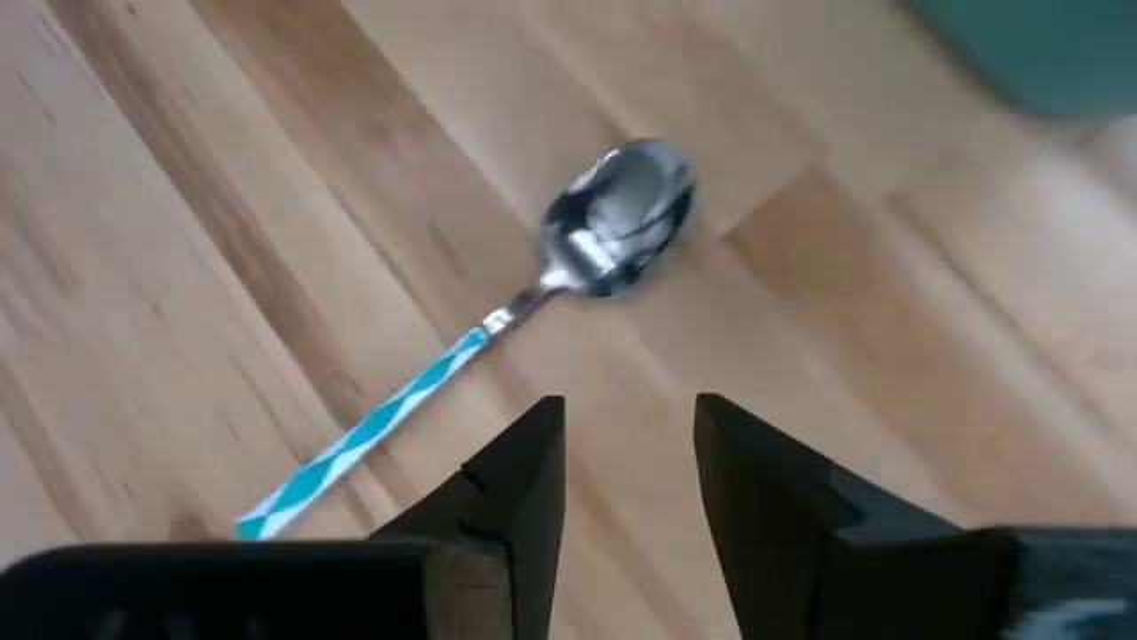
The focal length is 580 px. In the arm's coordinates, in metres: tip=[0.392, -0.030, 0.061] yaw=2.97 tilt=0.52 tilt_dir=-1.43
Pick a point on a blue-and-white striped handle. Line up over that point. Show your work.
Blue-and-white striped handle: pixel (386, 416)
Going straight down, the gripper lands at: (654, 412)
Offset right in the image ≈ -0.082 m
Offset up in the image ≈ -0.001 m
Image right, in the arm's axes = (cos(yaw), sin(yaw)) = (cos(2.97), sin(2.97)) = (-0.985, 0.171)
Image up, in the arm's axes = (-sin(yaw), cos(yaw)) = (-0.171, -0.985)
Move = offset right * image right + offset up * image up = -0.082 * (-0.985, 0.171) + (-0.001) * (-0.171, -0.985) = (0.081, -0.013) m
Target = tip + move = (0.392, -0.030) + (0.081, -0.013) = (0.473, -0.043) m
Length of the move = sqrt(0.081^2 + (-0.013)^2) = 0.082 m
Already lined up (within 0.02 m)? 0.082 >= 0.02, so no
